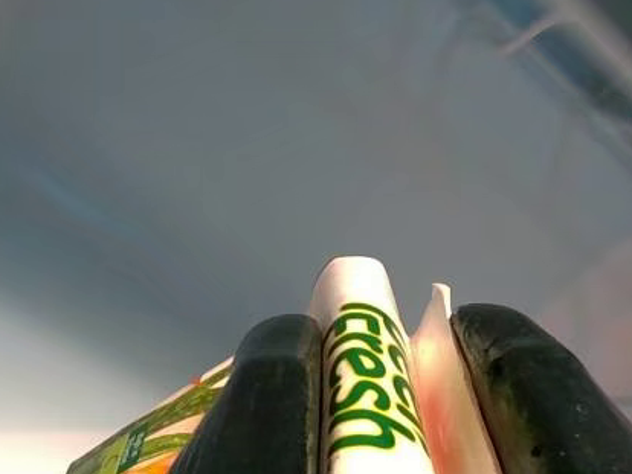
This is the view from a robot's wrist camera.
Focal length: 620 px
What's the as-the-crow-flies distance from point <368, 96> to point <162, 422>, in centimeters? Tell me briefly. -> Straight-line distance, point <368, 96> to point <162, 422>: 18.8 cm.
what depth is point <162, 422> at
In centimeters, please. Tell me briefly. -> From the viewpoint of this photo, point <162, 422> is 11.6 cm away.
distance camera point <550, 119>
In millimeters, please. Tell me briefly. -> Point <550, 119> sits 283 mm from the camera.
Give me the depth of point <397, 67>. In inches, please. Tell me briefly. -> From the viewpoint of this photo, point <397, 67> is 10.6 in away.
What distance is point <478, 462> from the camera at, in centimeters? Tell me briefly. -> From the viewpoint of this photo, point <478, 462> is 6.9 cm away.
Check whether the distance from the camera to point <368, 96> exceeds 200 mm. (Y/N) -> Y
